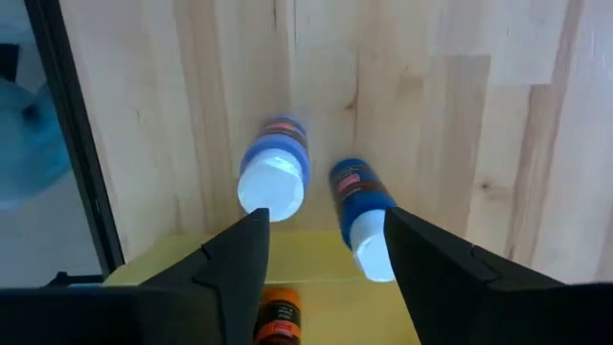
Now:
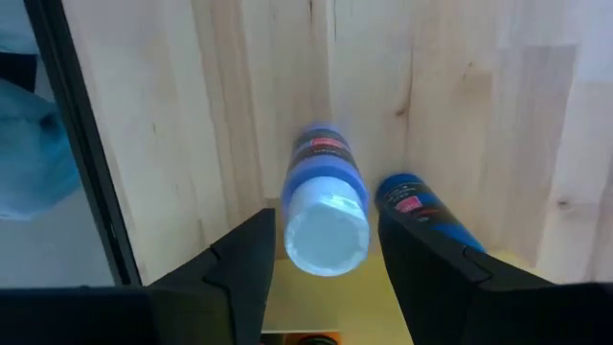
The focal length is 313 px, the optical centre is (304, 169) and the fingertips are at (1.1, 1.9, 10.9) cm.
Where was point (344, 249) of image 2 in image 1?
[283, 201]
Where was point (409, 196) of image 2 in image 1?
[352, 174]
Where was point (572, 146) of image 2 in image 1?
[490, 139]
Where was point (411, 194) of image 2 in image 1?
[354, 172]
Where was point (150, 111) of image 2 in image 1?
[135, 98]
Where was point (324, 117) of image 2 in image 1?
[285, 108]
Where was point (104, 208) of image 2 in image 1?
[90, 184]
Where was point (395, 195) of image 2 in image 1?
[342, 174]
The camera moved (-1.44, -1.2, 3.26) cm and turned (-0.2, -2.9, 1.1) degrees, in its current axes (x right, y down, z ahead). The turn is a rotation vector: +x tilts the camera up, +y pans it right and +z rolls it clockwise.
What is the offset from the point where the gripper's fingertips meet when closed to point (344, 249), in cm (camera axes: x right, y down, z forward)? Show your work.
Match in image 1: (283, 201)
Lens distortion: small
Corrected for the turn = (283, 201) rotated by (0.2, 2.9, -1.1) degrees = (299, 200)
Shift in y = 200 - 249 = -49 px
Pixels from centre = 200 - 169 = 31 px
Depth = (focal length · move down - pixels from centre · move ahead) / shift = (313 · (-1.2) - 31 · 3.26) / (-49) = (-375.6 - 101.06) / (-49) = -476.66 / (-49) = 9.7 cm
Right of the camera = (x - centre x) · depth / focal length = (344 - 304) · 9.7 / 313 = 1.2 cm
Down from the camera = (y - centre y) · depth / focal length = (249 - 169) · 9.7 / 313 = 2.5 cm
From the fingertips = (right, down, depth) - fingertips = (1.2, 2.5, 9.7) - (1.1, 1.9, 10.9) = (0.1, 0.6, -1.2) cm
Is that point where the fingertips would close? yes
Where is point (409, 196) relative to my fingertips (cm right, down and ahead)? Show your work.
Match in image 1: (352, 174)
Lens distortion: small
Corrected for the turn = (352, 174) rotated by (0.2, 2.9, -1.1) degrees = (368, 172)
Shift in x = 368 - 409 = -41 px
Pixels from centre = 368 - 304 = 64 px
Depth = (focal length · move right - pixels from centre · move ahead) / shift = (313 · (-1.44) - 64 · 3.26) / (-41) = (-450.72 - 208.64) / (-41) = -659.36 / (-41) = 16.1 cm
Right of the camera = (x - centre x) · depth / focal length = (409 - 304) · 16.1 / 313 = 5.4 cm
Down from the camera = (y - centre y) · depth / focal length = (196 - 169) · 16.1 / 313 = 1.4 cm
From the fingertips = (right, down, depth) - fingertips = (5.4, 1.4, 16.1) - (1.1, 1.9, 10.9) = (4.3, -0.5, 5.2) cm
Is that point where the fingertips would close? no
